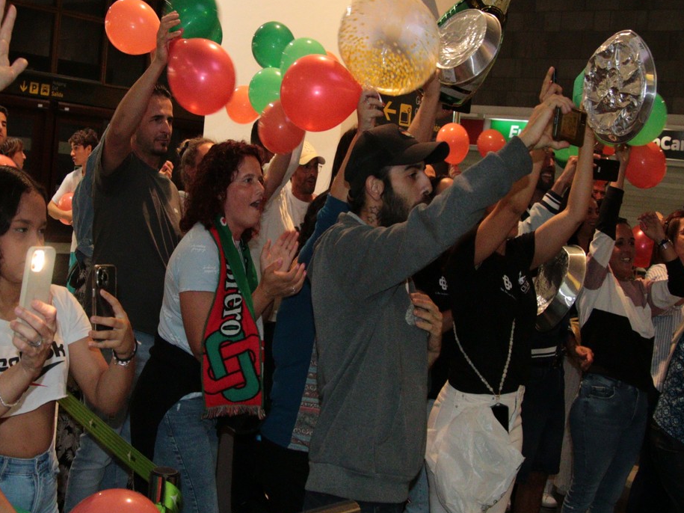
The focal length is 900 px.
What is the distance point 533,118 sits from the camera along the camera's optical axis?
228cm

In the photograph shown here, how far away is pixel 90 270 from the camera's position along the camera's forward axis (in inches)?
80.9

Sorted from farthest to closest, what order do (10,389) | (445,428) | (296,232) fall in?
(445,428), (296,232), (10,389)

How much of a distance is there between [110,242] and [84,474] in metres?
0.81

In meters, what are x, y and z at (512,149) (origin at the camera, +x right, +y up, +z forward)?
(0.39, 0.25, 2.06)

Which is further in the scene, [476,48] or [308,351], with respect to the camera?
[476,48]

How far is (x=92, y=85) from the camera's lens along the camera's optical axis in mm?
12147

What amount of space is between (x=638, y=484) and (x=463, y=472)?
1328 millimetres

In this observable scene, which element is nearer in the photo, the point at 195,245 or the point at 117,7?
the point at 195,245

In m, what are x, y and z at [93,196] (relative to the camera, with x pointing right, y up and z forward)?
(-0.90, 0.22, 3.19)

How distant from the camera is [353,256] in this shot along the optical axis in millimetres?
2210

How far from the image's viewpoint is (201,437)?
8.85 feet

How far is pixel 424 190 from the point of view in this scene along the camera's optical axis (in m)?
2.39

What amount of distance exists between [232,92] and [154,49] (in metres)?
0.38

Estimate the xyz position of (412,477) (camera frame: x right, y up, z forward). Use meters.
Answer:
(0.18, -0.56, 2.31)

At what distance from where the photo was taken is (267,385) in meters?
2.95

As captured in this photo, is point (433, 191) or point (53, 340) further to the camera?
point (433, 191)

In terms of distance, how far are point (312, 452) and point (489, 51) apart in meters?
1.63

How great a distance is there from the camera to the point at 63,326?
2146mm

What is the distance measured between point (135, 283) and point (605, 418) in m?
2.07

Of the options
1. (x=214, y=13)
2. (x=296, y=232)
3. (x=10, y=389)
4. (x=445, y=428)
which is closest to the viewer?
(x=10, y=389)

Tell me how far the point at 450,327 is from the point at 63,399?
138 centimetres

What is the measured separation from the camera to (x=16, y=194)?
2.06 metres
